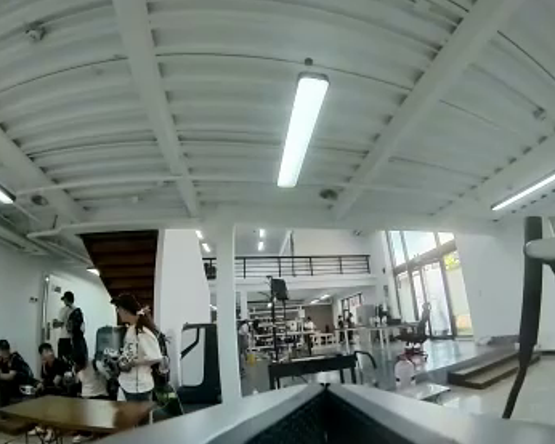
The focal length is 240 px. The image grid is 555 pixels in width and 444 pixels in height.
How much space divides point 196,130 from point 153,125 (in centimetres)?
43.8

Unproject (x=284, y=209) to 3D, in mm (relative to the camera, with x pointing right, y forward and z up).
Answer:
(99, 3502, 186)

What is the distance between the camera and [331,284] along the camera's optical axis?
16.363 feet

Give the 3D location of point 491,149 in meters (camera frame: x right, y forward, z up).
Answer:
(2.341, 2.096, 0.935)

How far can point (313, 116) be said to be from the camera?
1601 millimetres

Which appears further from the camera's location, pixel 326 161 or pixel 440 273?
pixel 440 273

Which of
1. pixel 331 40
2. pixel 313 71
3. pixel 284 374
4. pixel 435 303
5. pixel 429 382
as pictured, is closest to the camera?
pixel 331 40

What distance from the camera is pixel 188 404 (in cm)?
258.2

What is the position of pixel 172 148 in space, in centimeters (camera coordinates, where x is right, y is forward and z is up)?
(-93.7, 214.8, 66.8)

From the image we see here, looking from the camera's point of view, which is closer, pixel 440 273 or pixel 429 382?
pixel 429 382

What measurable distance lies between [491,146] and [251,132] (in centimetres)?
255.4

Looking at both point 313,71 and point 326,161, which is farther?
point 326,161

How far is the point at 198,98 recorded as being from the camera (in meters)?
1.844

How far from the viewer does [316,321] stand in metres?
5.053

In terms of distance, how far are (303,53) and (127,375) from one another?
9.112 ft

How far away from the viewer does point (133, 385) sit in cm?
164.5

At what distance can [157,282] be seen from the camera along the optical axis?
3049 millimetres

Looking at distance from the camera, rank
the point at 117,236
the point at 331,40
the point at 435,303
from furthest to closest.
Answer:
the point at 435,303, the point at 117,236, the point at 331,40

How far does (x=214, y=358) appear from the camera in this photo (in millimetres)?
2879

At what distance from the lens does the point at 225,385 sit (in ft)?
7.986

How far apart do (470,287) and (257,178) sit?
5.280m

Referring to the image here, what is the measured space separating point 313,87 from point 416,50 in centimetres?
79.8

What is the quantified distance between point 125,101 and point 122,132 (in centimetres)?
37.1
